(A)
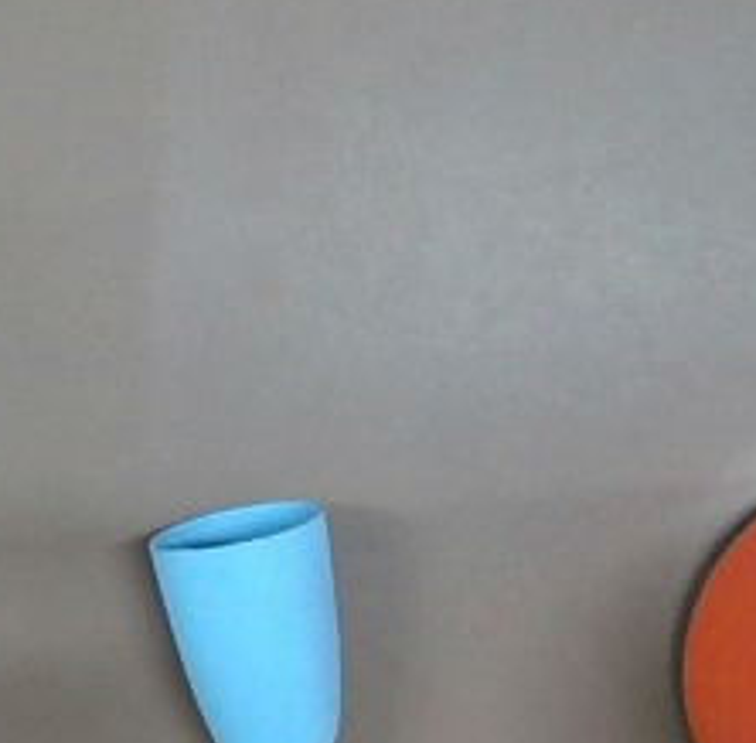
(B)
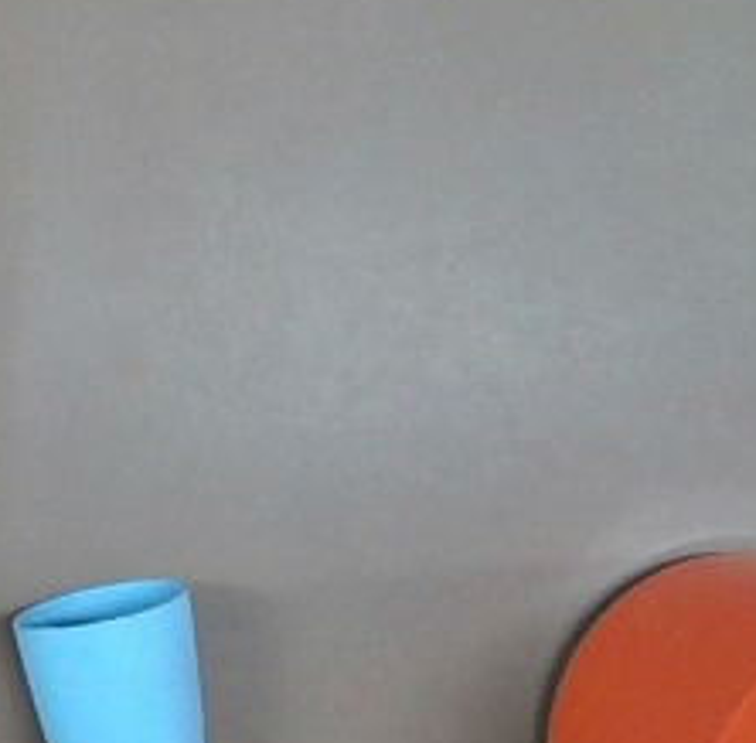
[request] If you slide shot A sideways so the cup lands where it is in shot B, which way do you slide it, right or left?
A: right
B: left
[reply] B
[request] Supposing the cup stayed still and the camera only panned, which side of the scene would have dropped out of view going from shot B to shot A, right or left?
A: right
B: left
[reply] A
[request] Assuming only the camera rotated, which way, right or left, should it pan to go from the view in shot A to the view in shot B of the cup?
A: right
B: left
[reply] A
